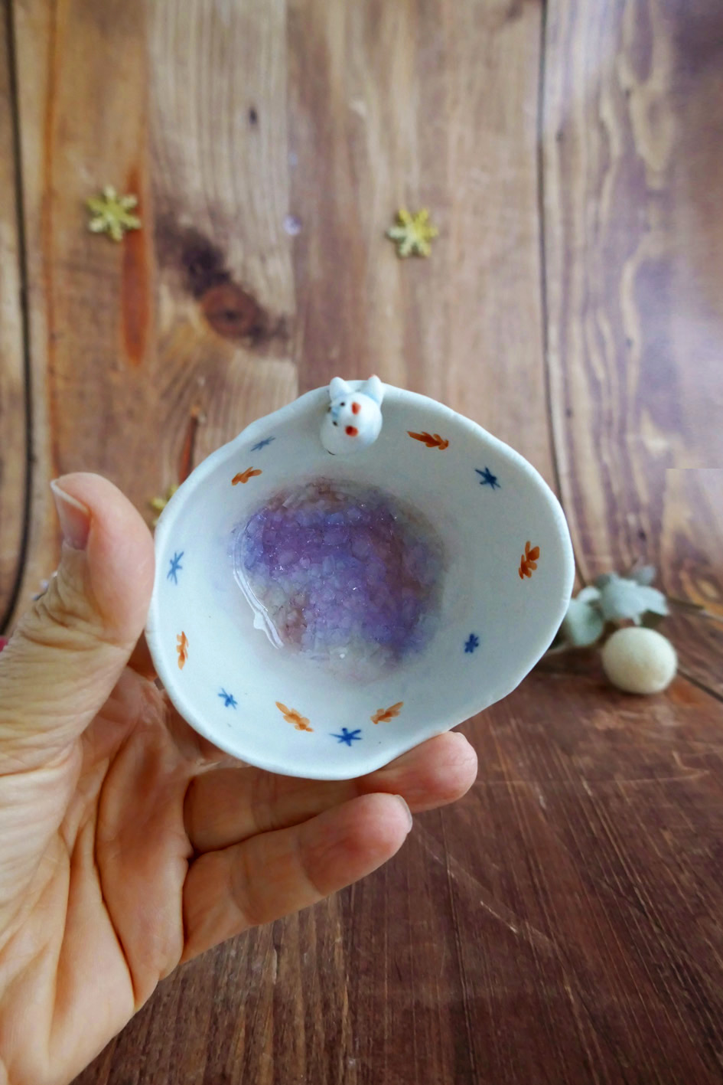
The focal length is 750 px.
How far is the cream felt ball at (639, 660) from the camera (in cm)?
37.5
